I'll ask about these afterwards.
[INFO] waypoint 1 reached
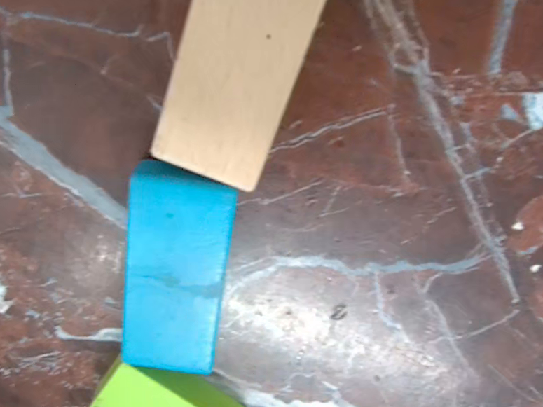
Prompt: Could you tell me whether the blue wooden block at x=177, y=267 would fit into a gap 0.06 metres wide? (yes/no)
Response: Yes

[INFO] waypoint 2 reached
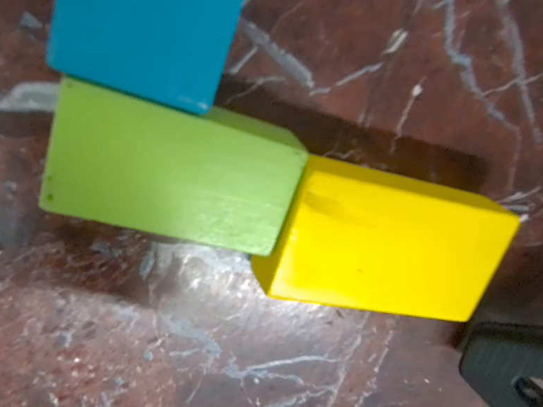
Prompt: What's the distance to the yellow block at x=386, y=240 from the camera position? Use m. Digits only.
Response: 0.11

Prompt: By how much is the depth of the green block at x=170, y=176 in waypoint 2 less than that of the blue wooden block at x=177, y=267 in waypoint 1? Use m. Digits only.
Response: 0.04

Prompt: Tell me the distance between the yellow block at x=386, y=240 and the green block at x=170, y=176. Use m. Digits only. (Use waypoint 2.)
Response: 0.05

